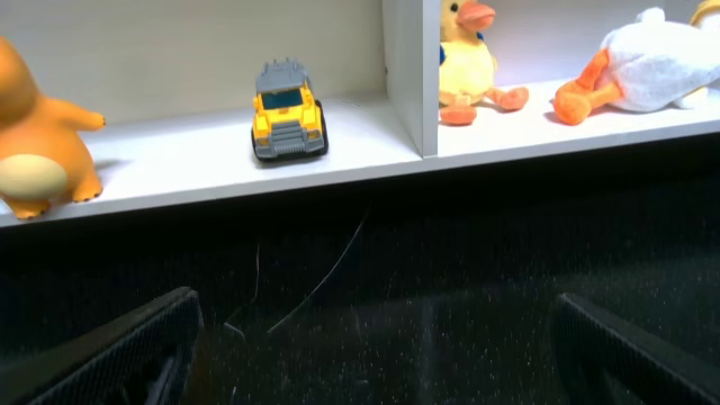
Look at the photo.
How far from the camera would you say the surface at (666,234) is? Answer: About 33.8 centimeters.
Find the truck and give the pixel. Answer: (289,111)
ok so the surface at (689,368) and the surface at (243,287), which one is further away from the camera in this shot Answer: The surface at (243,287).
